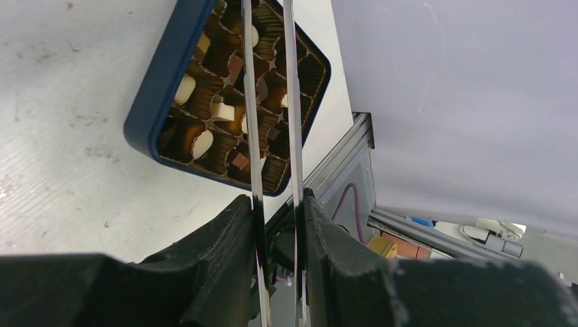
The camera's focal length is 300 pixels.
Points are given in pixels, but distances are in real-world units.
From pixel 218,252 to pixel 16,26 it is 24 cm.
Straight-line distance, pixel 159,219 to pixel 469,137: 52 cm.
By my estimate, pixel 469,137 is 53 cm from the camera.
The distance of pixel 154,113 from pixel 176,76 is about 3 cm.
From the viewpoint of this photo, pixel 176,76 is 23 cm away.
The estimated depth of pixel 154,113 from the camera is 24 cm.
